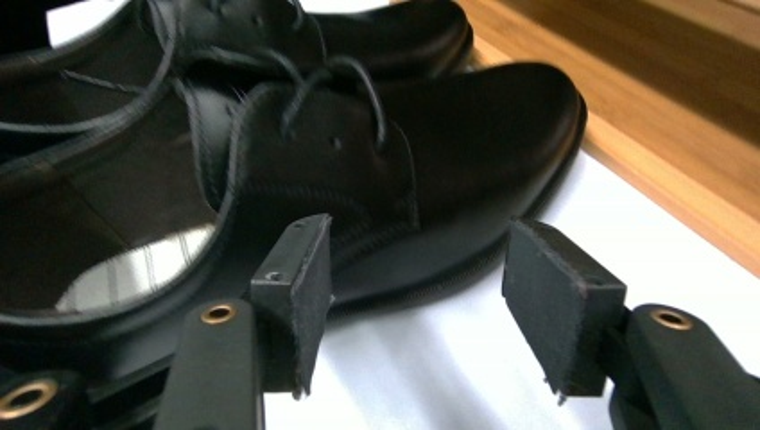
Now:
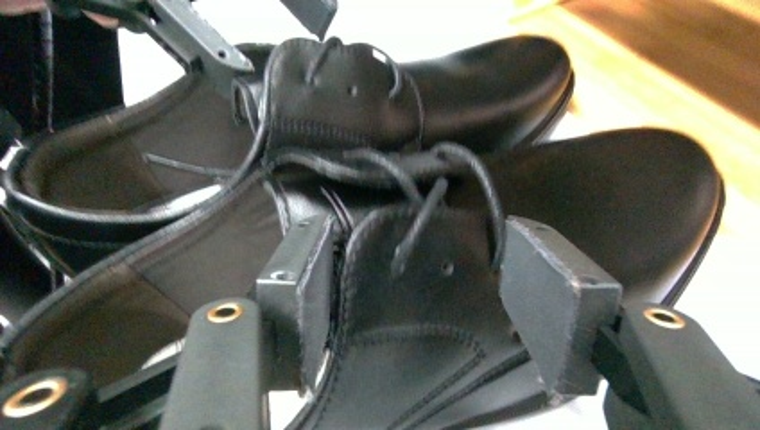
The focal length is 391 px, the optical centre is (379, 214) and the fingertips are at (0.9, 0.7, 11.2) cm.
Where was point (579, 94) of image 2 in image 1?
[481, 52]
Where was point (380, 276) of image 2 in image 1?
[271, 137]
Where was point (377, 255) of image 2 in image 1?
[267, 119]
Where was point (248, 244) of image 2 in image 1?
[170, 160]
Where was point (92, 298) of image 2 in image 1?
[16, 192]
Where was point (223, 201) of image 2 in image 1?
[141, 110]
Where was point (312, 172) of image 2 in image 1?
[212, 64]
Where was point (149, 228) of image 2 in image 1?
[70, 135]
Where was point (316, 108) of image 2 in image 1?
[223, 33]
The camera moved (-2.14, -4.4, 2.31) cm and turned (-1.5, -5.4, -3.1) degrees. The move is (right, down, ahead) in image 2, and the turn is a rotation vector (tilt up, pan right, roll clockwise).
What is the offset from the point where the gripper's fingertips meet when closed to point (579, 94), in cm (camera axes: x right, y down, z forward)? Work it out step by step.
Match in image 1: (481, 52)
Lens distortion: small
Without the rotation = (481, 52) rotated by (1.5, 5.4, 3.1) degrees = (532, 42)
Shift in y = 42 - 94 = -52 px
Pixels from centre = 42 - 214 = -172 px
Depth = (focal length · move down - pixels from centre · move ahead) / shift = (391 · (-4.4) - (-172) · 2.31) / (-52) = (-1720.4 - (-397.32)) / (-52) = -1323.08 / (-52) = 25.4 cm
Right of the camera ≈ 13.1 cm
Down from the camera ≈ -7.9 cm
From the fingertips = (right, down, depth) - fingertips = (13.1, -7.9, 25.4) - (0.9, 0.7, 11.2) = (12.2, -8.6, 14.2) cm
Between the fingers? no
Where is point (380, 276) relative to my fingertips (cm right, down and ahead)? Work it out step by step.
Match in image 1: (271, 137)
Lens distortion: small
Without the rotation = (271, 137) rotated by (1.5, 5.4, 3.1) degrees = (314, 123)
Shift in y = 123 - 276 = -153 px
Pixels from centre = 123 - 214 = -91 px
Depth = (focal length · move down - pixels from centre · move ahead) / shift = (391 · (-4.4) - (-91) · 2.31) / (-153) = (-1720.4 - (-210.21)) / (-153) = -1510.19 / (-153) = 9.9 cm
Right of the camera = (x - centre x) · depth / focal length = (380 - 379) · 9.9 / 391 = 0.0 cm
Down from the camera = (y - centre y) · depth / focal length = (276 - 214) · 9.9 / 391 = 1.6 cm
From the fingertips = (right, down, depth) - fingertips = (0.0, 1.6, 9.9) - (0.9, 0.7, 11.2) = (-0.9, 0.9, -1.3) cm
Between the fingers? yes
